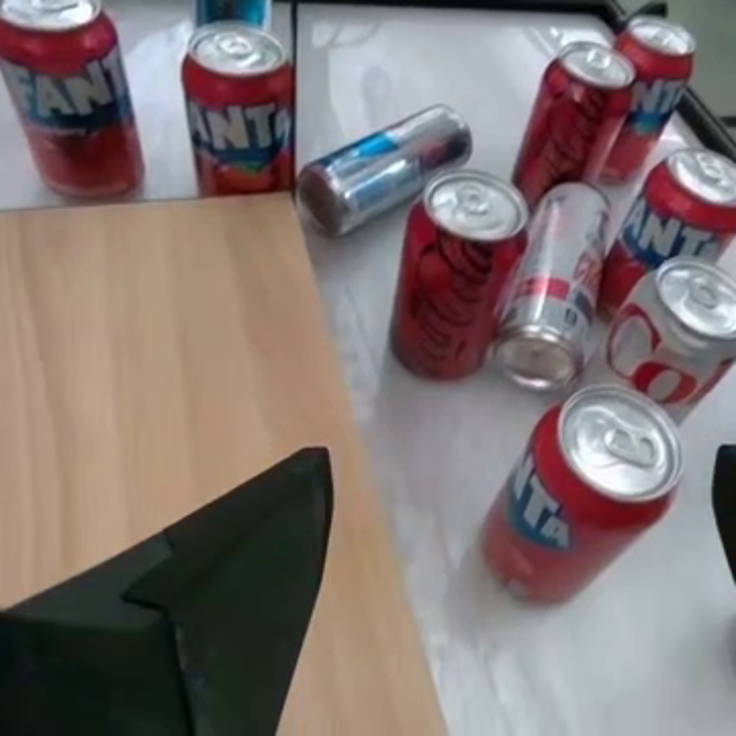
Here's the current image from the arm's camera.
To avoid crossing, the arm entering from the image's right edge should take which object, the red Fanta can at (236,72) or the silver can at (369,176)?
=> the silver can
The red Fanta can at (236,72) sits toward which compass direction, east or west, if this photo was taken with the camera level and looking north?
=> west
